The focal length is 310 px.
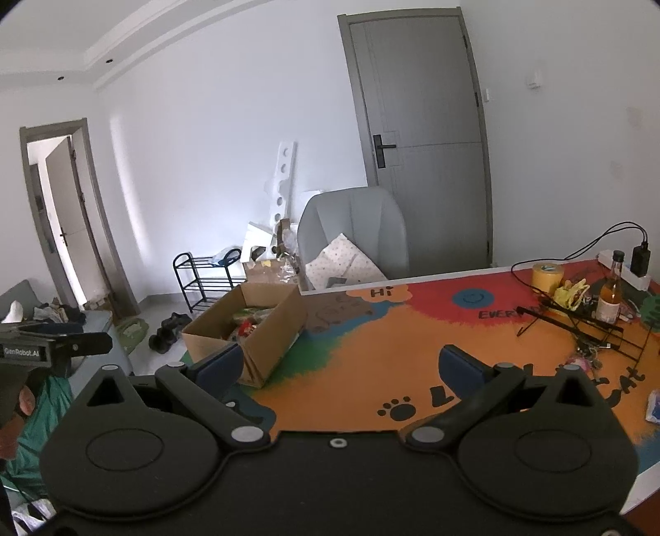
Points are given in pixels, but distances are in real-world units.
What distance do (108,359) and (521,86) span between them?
8.684 ft

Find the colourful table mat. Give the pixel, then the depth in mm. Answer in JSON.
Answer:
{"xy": [371, 350], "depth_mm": 538}

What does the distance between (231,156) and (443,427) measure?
7.755 ft

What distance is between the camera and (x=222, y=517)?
3.4cm

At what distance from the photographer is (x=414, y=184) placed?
6.639 ft

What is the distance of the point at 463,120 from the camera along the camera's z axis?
1.792m

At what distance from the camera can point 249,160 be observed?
2081 millimetres

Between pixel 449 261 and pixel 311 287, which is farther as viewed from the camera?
pixel 449 261

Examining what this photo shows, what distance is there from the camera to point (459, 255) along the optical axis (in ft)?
7.179

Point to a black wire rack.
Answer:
[578,326]

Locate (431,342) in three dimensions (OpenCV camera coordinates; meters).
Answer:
(0.165, 0.126, 0.525)

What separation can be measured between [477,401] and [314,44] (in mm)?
2305

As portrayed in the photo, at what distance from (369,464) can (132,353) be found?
2563 mm

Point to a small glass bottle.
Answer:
(611, 295)

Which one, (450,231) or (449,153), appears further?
(450,231)

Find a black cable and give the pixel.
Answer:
(579,252)

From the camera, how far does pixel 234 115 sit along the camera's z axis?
6.452 ft

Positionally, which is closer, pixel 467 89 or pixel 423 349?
pixel 423 349

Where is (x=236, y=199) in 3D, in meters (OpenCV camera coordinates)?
(-0.776, -0.554, 2.209)

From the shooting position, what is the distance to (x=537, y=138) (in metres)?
1.115

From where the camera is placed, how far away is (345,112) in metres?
1.890
